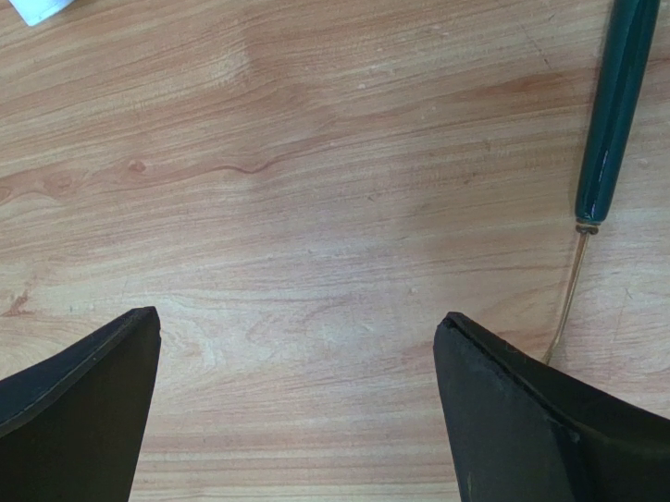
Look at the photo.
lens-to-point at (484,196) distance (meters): 0.229
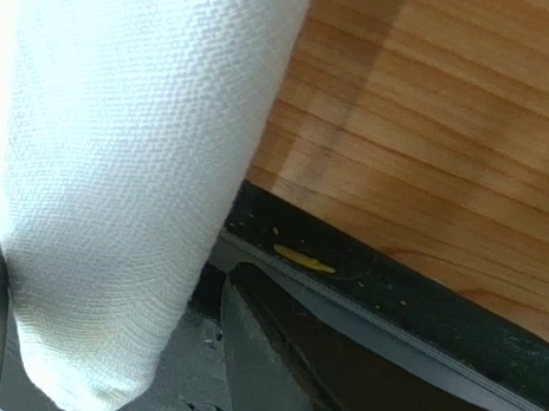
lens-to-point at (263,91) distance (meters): 0.099
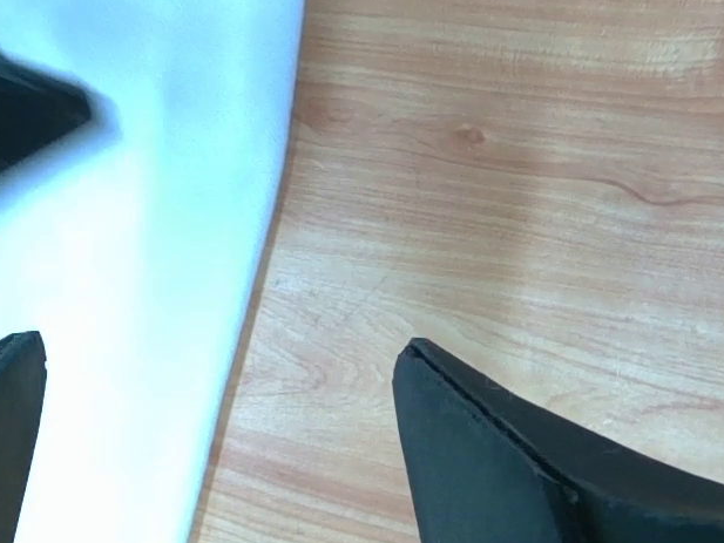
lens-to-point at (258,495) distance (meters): 0.295
